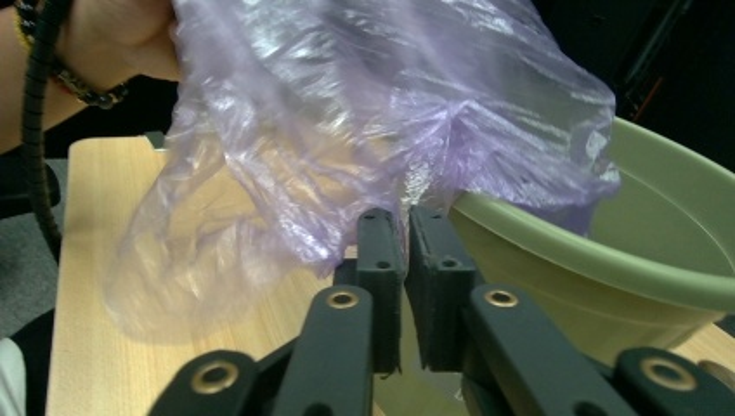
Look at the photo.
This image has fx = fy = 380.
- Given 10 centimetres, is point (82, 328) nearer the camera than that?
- No.
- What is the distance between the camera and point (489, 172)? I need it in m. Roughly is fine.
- 0.13 metres.
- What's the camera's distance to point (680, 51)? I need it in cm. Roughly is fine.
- 156 centimetres.
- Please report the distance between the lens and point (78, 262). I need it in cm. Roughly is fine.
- 31 centimetres.
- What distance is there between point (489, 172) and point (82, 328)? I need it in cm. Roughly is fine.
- 30 centimetres.
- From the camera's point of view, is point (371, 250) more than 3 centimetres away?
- Yes.
